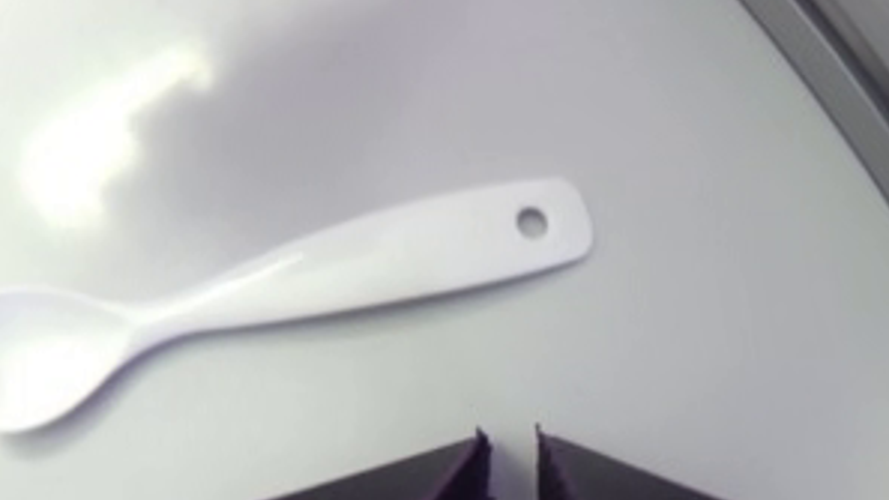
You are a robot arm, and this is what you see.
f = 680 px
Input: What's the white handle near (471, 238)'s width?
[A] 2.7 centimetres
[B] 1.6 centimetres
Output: [B] 1.6 centimetres
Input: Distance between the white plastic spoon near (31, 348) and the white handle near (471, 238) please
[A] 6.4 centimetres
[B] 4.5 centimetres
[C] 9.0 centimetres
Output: [C] 9.0 centimetres
